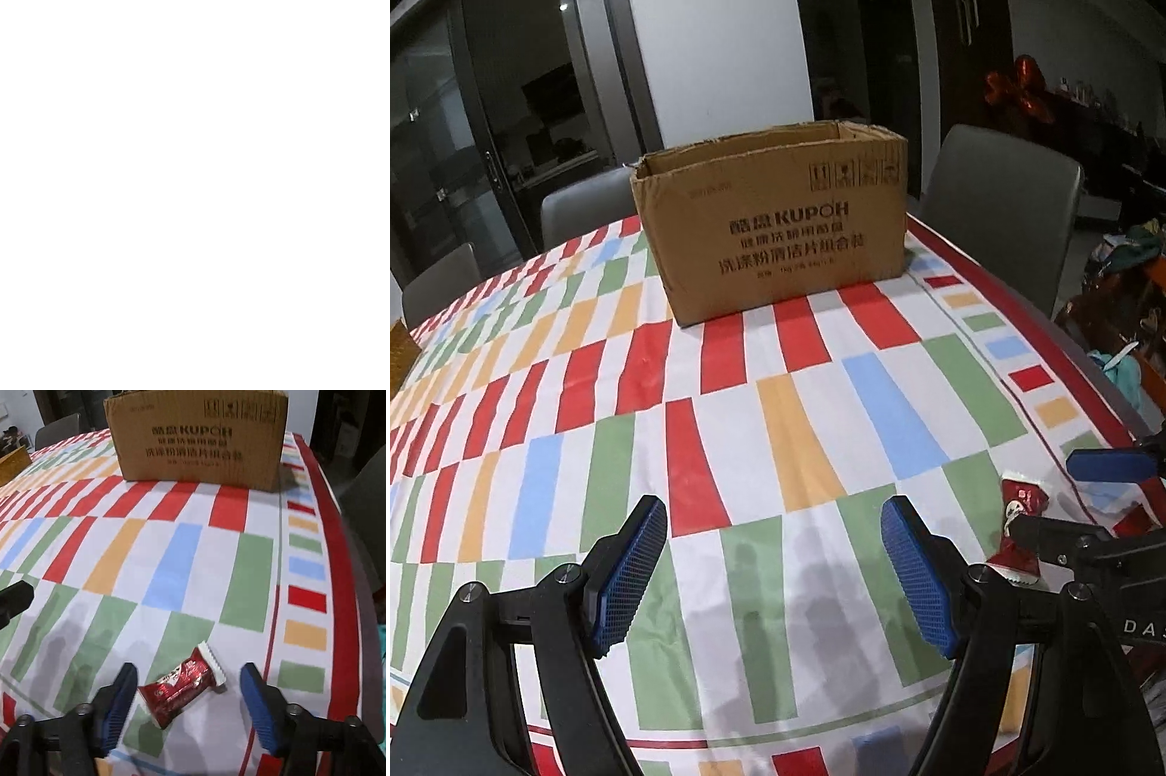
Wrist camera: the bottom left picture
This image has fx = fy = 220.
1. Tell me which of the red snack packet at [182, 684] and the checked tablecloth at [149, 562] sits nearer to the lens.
The red snack packet.
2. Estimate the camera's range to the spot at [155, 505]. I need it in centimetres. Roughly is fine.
About 27 cm.
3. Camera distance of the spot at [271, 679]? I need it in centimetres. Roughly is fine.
About 14 cm.
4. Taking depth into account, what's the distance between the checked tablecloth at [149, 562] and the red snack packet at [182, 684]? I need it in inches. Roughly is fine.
About 5 in.
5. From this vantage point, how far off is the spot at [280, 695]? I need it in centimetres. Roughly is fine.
About 8 cm.
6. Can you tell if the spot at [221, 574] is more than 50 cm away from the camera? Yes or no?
No.
